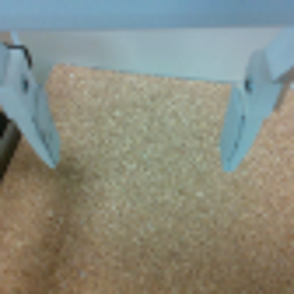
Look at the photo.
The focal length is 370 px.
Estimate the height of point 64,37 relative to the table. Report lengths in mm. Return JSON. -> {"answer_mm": 40}
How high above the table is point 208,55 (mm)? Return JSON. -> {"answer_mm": 25}
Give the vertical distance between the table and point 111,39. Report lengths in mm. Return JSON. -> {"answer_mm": 41}
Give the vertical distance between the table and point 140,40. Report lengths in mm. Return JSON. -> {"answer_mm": 41}
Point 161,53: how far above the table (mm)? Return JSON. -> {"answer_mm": 26}
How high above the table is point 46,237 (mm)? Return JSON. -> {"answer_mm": 0}
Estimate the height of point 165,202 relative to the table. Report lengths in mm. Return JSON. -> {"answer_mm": 0}
